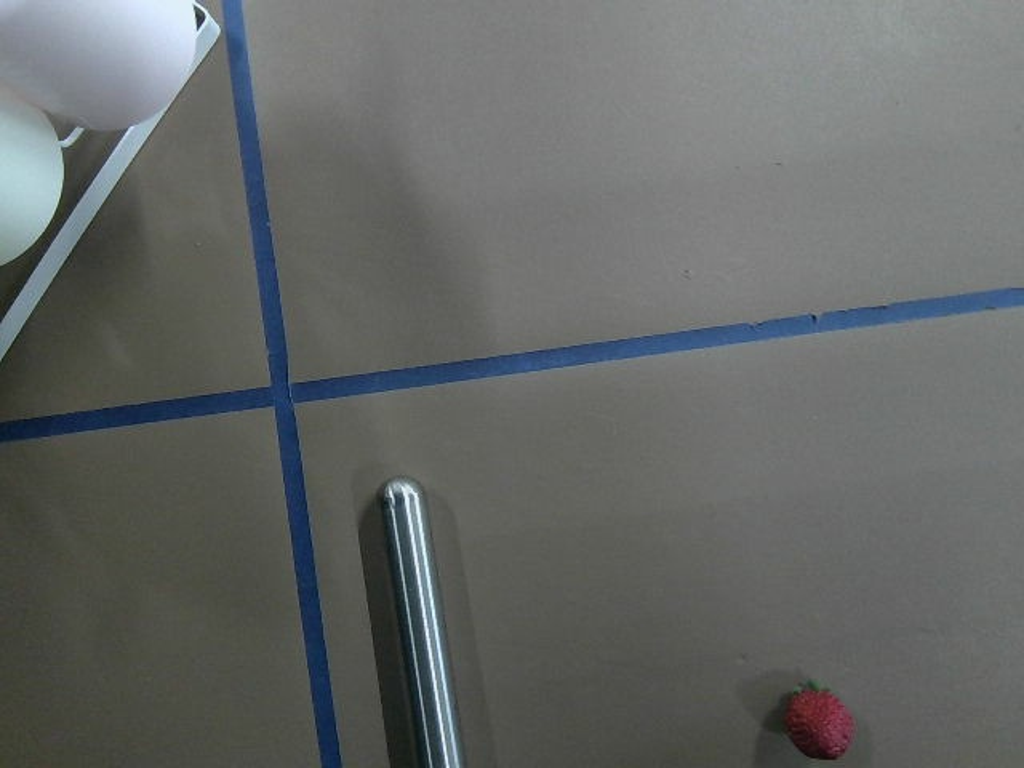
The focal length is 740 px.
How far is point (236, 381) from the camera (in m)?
0.361
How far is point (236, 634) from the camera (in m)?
0.359
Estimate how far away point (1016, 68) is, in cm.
37.3
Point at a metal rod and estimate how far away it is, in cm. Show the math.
Pixel: (404, 500)
Edges: (401, 627), (442, 620)
Apparent span = sqrt((442 - 401)^2 + (627 - 620)^2) = 42 px
Physical span ≈ 1.9 cm
Distance = focal length * physical span / apparent span = 740 * 1.9 / 42 = 33.5 cm
